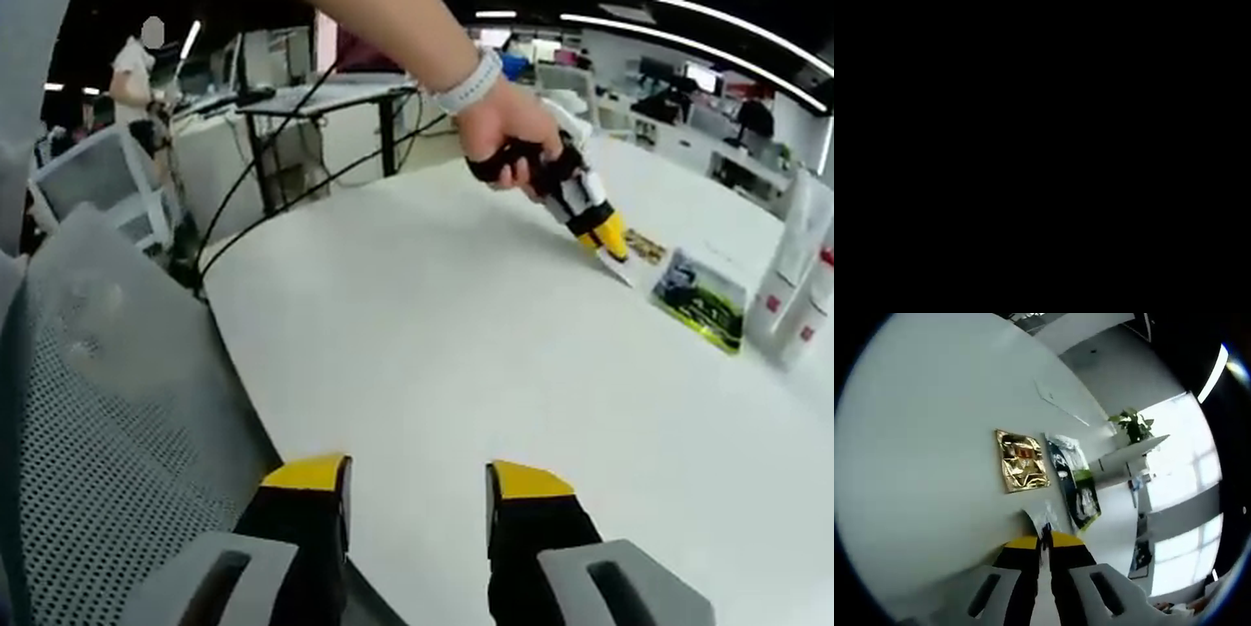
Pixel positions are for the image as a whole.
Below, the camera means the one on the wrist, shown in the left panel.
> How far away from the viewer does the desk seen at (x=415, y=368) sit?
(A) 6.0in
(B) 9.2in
(B) 9.2in
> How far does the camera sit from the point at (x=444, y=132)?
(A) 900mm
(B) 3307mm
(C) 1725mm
(B) 3307mm
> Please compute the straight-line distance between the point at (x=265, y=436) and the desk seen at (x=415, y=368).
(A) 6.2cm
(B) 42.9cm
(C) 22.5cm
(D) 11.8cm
(D) 11.8cm
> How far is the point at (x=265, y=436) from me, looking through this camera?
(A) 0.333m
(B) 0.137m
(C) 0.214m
(C) 0.214m
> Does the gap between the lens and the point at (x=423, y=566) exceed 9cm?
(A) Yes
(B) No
(A) Yes
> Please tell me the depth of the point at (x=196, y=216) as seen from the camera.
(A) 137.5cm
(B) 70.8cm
(A) 137.5cm
